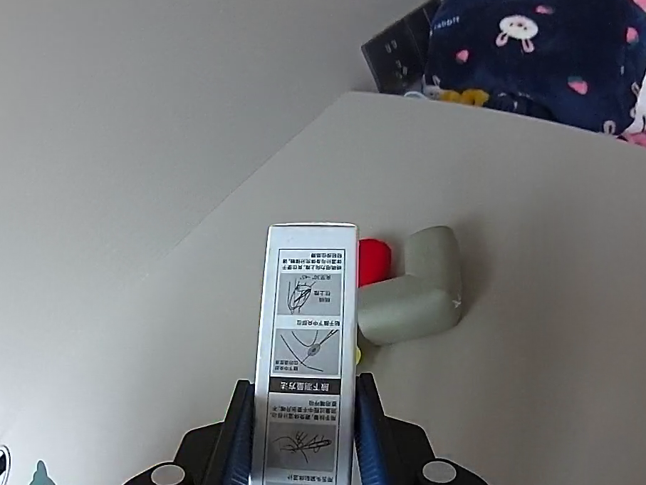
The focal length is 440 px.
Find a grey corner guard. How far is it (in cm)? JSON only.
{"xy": [412, 288], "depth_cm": 23.0}
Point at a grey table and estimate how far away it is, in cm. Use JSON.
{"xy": [590, 317], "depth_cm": 20.1}
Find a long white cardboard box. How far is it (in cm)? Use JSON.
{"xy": [301, 431], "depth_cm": 10.5}
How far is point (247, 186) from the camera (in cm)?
43.5
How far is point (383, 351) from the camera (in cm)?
24.9
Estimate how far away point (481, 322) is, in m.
0.233
